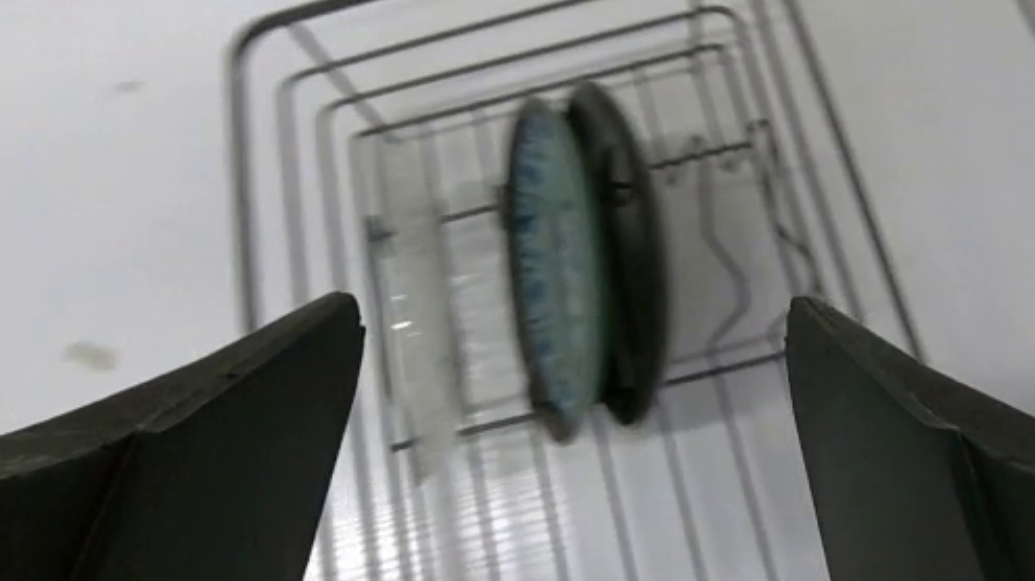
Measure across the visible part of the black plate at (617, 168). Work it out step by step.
Physical size ~ 12.5 cm
Opposite edges: (605, 90), (645, 414)
Apparent size = sqrt((645 - 605)**2 + (414 - 90)**2) = 326 px
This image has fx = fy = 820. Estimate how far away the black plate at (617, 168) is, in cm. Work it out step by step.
Depth = focal length * physical size / apparent size = 820 * 12.5 / 326 = 31.4 cm
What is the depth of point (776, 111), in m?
0.447
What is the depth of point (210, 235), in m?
0.466
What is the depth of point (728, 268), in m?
0.422
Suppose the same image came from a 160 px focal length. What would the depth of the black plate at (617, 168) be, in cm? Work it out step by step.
Depth = focal length * physical size / apparent size = 160 * 12.5 / 326 = 6.1 cm
